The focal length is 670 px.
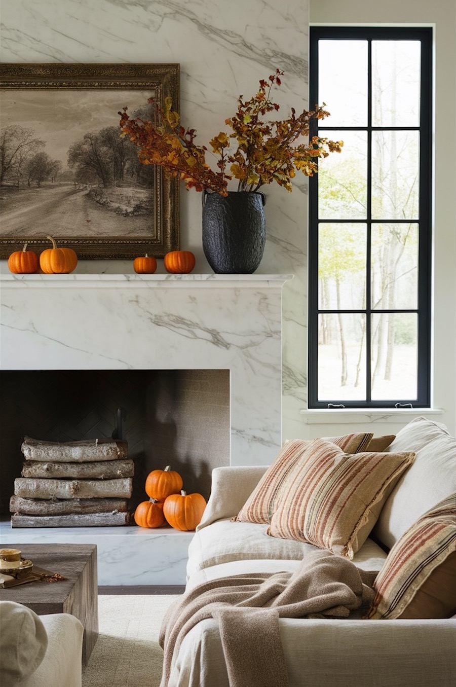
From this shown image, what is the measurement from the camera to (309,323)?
153 inches

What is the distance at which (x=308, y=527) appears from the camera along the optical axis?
230 centimetres

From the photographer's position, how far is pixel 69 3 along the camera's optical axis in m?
3.43

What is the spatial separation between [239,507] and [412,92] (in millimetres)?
2582

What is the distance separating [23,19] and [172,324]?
68.4 inches

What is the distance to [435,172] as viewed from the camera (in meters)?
3.78

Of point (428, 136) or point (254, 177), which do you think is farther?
point (428, 136)

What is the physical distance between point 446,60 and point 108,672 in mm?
3485

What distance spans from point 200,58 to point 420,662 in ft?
10.1

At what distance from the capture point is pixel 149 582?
10.7 ft

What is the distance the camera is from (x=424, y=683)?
1196mm

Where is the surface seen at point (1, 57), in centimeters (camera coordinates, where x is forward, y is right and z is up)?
(346, -116, 147)

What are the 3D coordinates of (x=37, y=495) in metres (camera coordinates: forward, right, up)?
(3.48, -0.98, -0.78)

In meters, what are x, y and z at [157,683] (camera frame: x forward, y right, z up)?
(2.25, -0.24, -1.14)

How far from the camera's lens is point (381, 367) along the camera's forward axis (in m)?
3.90

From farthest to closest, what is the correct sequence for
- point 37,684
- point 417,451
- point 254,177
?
point 254,177
point 417,451
point 37,684

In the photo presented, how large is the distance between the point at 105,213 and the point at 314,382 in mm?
1502

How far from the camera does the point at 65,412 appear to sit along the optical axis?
381 centimetres

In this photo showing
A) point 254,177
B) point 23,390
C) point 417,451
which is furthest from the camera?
point 23,390

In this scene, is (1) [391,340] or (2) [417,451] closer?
(2) [417,451]

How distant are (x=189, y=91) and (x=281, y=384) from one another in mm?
1589

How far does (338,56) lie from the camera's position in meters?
3.85
